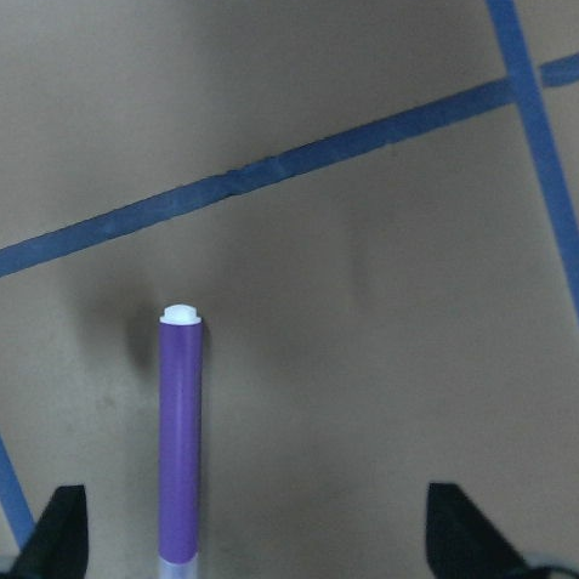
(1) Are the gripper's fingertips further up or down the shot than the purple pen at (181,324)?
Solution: down
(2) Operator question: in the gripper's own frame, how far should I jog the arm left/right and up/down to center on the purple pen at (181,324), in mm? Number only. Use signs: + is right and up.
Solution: (-25, 40)
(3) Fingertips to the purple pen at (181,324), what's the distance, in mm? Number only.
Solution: 69
